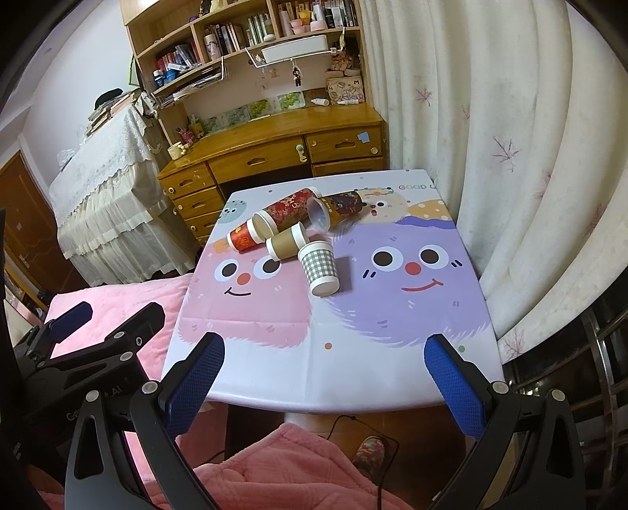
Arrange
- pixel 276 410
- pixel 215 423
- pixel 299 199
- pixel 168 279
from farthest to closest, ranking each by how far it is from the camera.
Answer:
pixel 168 279, pixel 215 423, pixel 299 199, pixel 276 410

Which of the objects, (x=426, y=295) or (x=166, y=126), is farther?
(x=166, y=126)

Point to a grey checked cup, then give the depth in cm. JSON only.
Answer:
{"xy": [320, 269], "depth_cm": 49.3}

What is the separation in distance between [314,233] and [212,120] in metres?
1.529

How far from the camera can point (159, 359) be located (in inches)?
25.71

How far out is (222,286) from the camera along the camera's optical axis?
1.972 ft

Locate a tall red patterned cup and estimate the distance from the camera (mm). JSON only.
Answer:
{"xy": [289, 210], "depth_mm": 627}

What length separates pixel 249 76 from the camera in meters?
1.203

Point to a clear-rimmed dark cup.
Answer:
(338,206)

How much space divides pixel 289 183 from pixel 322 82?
1044 millimetres

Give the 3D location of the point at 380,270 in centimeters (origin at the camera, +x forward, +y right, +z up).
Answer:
(54.7, 12.9, 0.1)

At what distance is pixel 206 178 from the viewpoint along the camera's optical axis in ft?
3.950

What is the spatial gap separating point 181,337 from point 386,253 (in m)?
0.556

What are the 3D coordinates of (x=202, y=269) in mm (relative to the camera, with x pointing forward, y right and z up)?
(658, -364, 3)

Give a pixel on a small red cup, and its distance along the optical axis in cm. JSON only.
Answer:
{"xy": [243, 239], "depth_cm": 62.3}

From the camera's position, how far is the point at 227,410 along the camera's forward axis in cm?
83.2

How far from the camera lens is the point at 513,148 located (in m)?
0.302

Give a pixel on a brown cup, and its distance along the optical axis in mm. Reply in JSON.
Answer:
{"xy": [287, 245], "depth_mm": 569}

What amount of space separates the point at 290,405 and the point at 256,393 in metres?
0.074

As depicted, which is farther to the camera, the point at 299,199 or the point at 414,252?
the point at 299,199

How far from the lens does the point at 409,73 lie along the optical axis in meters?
0.541

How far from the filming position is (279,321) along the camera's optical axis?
51.0 cm
